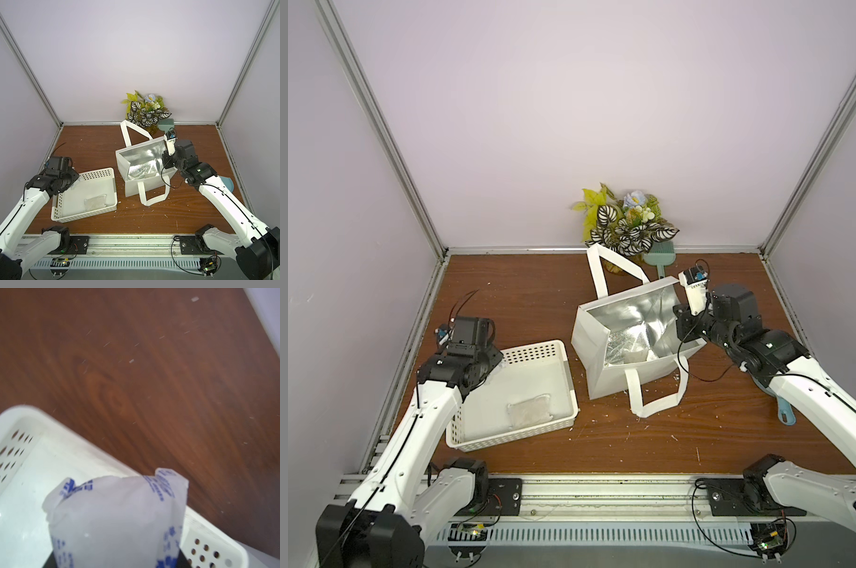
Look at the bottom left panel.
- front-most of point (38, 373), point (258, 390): Point (38, 373).
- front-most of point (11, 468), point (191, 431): Point (11, 468).
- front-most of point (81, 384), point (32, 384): Point (32, 384).
